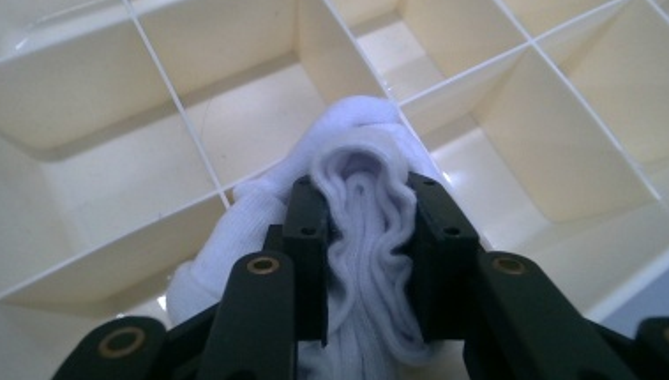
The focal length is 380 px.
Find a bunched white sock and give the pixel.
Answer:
(360,144)

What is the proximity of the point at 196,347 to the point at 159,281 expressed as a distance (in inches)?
3.20

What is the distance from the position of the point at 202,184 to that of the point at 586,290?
12.6 centimetres

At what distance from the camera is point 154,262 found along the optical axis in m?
0.12

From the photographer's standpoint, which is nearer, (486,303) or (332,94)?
(486,303)

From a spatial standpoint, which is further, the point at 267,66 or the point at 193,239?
the point at 267,66

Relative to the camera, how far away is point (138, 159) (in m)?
0.15

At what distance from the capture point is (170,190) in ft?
0.47

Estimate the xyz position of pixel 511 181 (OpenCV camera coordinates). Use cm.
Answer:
(7.5, -0.4, 16.5)

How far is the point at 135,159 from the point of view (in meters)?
0.15

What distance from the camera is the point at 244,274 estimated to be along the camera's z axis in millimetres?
64

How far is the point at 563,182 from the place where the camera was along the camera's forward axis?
0.478ft

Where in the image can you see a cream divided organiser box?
[172,69]

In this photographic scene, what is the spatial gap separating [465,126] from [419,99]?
0.06m

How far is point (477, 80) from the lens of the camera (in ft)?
0.44

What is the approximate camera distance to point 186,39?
0.13m

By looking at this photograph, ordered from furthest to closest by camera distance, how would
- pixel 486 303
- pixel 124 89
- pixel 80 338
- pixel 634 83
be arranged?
pixel 634 83 → pixel 124 89 → pixel 80 338 → pixel 486 303

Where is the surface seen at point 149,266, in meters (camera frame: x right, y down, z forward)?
(-0.060, 0.025, 0.123)

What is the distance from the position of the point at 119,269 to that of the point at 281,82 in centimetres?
9.8
